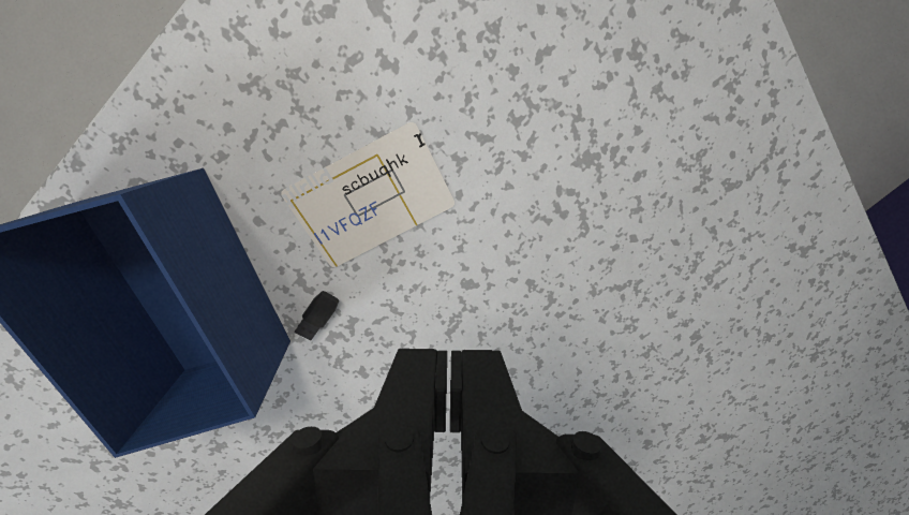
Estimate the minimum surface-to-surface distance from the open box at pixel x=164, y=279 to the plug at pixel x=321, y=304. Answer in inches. 0.3
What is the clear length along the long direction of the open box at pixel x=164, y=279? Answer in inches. 4.4
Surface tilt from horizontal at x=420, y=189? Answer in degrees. 0
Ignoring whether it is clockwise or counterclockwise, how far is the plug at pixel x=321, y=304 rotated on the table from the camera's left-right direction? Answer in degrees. 53
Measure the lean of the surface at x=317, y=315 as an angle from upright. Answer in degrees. 90
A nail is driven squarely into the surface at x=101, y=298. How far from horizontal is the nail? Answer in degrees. 0
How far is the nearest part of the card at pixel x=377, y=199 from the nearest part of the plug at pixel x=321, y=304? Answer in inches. 0.7
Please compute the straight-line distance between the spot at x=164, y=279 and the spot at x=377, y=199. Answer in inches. 5.3
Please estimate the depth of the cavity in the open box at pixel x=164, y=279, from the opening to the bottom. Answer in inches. 2.5
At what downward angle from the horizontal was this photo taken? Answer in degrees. 67
